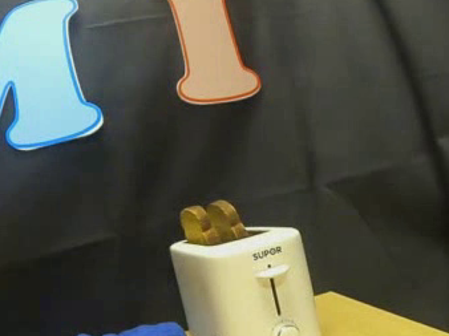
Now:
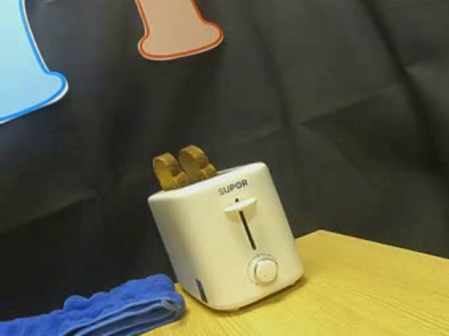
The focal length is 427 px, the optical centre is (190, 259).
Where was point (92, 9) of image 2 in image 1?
[135, 41]
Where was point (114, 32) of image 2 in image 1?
[155, 68]
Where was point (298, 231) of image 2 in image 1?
[316, 296]
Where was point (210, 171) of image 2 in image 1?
[240, 230]
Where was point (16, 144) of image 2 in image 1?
[42, 173]
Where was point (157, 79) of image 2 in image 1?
[190, 122]
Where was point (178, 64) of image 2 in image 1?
[213, 109]
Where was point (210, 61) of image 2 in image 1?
[245, 110]
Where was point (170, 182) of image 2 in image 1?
[198, 236]
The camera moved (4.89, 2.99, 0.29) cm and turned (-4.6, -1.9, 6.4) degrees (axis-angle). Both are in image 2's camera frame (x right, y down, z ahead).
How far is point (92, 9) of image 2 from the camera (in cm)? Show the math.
In image 1: (135, 41)
Lens distortion: too large to triangulate
Depth by eye ~ 62.0 cm
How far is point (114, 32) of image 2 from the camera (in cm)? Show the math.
In image 1: (155, 68)
Lens distortion: too large to triangulate
Depth by eye ~ 63.6 cm
